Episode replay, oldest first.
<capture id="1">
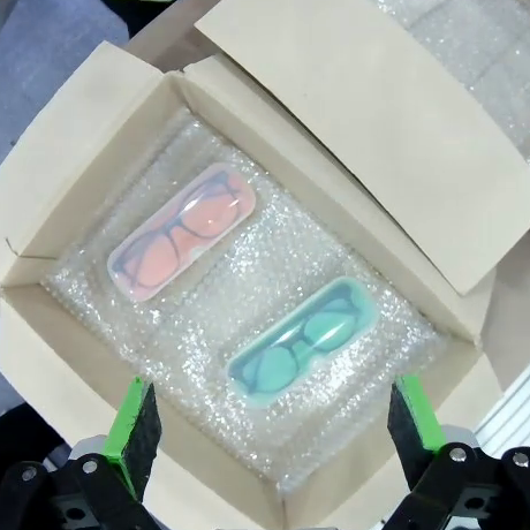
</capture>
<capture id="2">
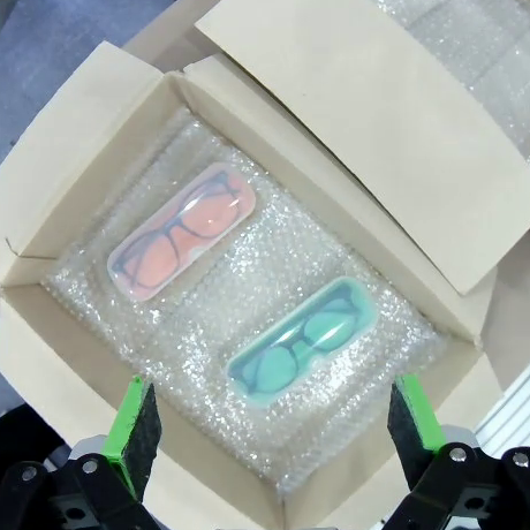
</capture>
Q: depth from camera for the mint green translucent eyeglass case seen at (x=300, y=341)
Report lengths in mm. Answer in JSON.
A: {"estimate_mm": 379}
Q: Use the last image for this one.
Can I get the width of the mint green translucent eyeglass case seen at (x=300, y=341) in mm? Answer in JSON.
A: {"estimate_mm": 47}
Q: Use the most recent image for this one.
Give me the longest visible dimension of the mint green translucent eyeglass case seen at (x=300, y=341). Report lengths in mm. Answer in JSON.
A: {"estimate_mm": 149}
